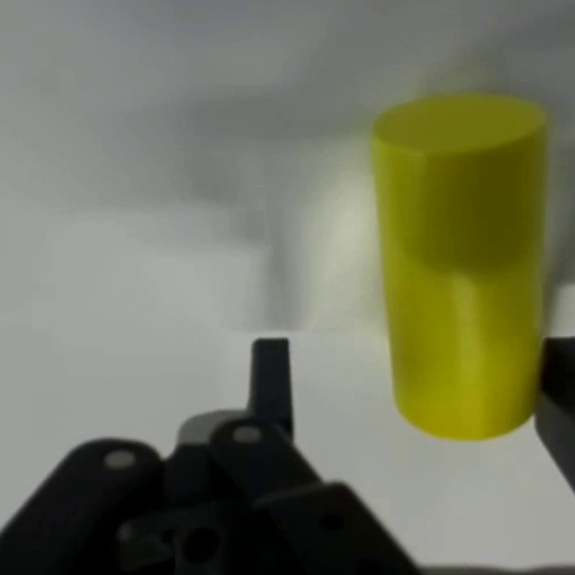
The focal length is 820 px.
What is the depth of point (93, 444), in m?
0.118
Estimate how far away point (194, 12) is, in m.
0.149
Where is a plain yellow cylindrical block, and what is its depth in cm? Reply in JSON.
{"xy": [461, 142], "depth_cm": 13.5}
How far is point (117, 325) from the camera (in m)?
0.190
